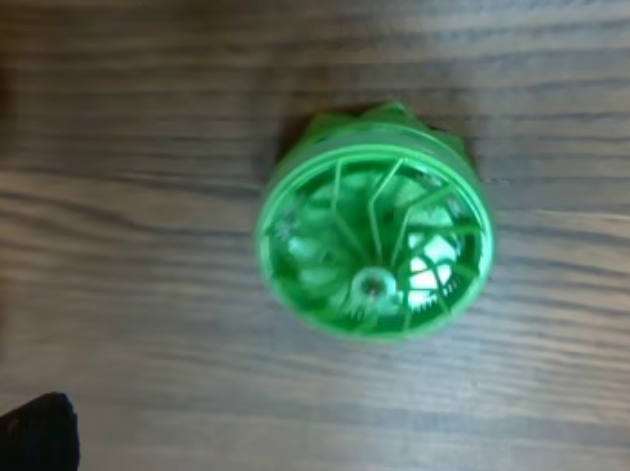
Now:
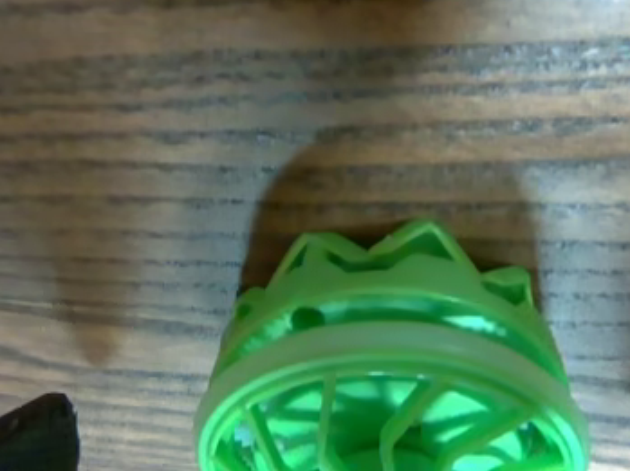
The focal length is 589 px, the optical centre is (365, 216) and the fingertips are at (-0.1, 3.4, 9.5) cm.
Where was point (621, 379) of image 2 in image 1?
[533, 226]
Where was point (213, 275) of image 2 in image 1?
[259, 148]
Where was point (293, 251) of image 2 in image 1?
[310, 126]
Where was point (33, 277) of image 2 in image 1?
[141, 153]
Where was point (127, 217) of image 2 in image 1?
[207, 106]
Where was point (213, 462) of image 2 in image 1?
[268, 240]
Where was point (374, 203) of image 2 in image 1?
[362, 90]
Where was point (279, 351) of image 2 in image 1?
[308, 153]
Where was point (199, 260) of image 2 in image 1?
[251, 137]
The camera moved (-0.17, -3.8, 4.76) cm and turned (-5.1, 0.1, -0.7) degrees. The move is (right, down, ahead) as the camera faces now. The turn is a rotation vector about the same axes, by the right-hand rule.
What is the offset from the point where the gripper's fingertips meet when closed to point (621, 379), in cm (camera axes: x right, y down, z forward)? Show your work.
Same point in image 1: (533, 226)
Lens distortion: small
With the camera's turn undone = (533, 226) rotated by (5.1, -0.1, 0.7) degrees = (532, 176)
Shift in y = 176 - 379 = -203 px
Pixels from centre = 176 - 216 = -40 px
Depth = (focal length * move down - pixels from centre * move ahead) / shift = (589 * (-3.8) - (-40) * 4.76) / (-203) = (-2238.2 - (-190.4)) / (-203) = -2047.8 / (-203) = 10.1 cm
Right of the camera = (x - centre x) * depth / focal length = (621 - 365) * 10.1 / 589 = 4.4 cm
Down from the camera = (y - centre y) * depth / focal length = (379 - 216) * 10.1 / 589 = 2.8 cm
From the fingertips = (right, down, depth) - fingertips = (4.4, 2.8, 10.1) - (-0.1, 3.4, 9.5) = (4.5, -0.6, 0.6) cm
Between the fingers? maybe
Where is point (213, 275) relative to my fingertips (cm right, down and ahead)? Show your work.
Same point in image 1: (259, 148)
Lens distortion: small
With the camera's turn undone = (259, 148) rotated by (5.1, -0.1, 0.7) degrees = (258, 93)
Shift in y = 93 - 275 = -182 px
Pixels from centre = 93 - 216 = -123 px
Depth = (focal length * move down - pixels from centre * move ahead) / shift = (589 * (-3.8) - (-123) * 4.76) / (-182) = (-2238.2 - (-585.48)) / (-182) = -1652.72 / (-182) = 9.1 cm
Right of the camera = (x - centre x) * depth / focal length = (213 - 365) * 9.1 / 589 = -2.3 cm
Down from the camera = (y - centre y) * depth / focal length = (275 - 216) * 9.1 / 589 = 0.9 cm
From the fingertips = (right, down, depth) - fingertips = (-2.3, 0.9, 9.1) - (-0.1, 3.4, 9.5) = (-2.2, -2.5, -0.4) cm
Between the fingers? no
